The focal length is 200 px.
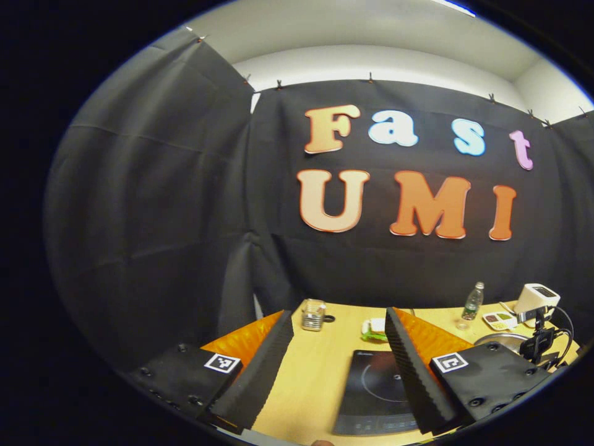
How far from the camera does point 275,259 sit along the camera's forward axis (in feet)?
3.337

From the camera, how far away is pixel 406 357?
0.066 m

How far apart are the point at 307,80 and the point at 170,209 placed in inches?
41.10

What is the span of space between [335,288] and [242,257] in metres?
0.483

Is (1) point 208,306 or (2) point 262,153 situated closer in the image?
(1) point 208,306

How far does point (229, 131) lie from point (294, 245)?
70.3 cm

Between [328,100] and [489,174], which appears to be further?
[328,100]

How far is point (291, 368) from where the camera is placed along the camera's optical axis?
1.270 ft

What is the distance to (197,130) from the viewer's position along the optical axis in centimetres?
63.0

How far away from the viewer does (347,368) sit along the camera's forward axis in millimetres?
380

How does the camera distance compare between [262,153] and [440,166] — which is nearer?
[440,166]

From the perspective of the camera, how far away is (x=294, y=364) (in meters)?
0.404

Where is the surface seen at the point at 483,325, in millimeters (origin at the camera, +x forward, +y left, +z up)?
(404, -695, -468)

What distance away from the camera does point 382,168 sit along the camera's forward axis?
0.763m

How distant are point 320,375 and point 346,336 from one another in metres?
0.230

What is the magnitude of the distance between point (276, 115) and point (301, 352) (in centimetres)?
119.9

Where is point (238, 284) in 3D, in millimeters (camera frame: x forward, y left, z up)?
(897, 296, -332)

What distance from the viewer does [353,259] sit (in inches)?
33.02

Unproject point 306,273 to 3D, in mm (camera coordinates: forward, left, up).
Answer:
(934, -41, -278)

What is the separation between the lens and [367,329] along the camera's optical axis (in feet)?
1.882

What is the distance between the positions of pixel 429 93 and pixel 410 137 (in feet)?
1.182
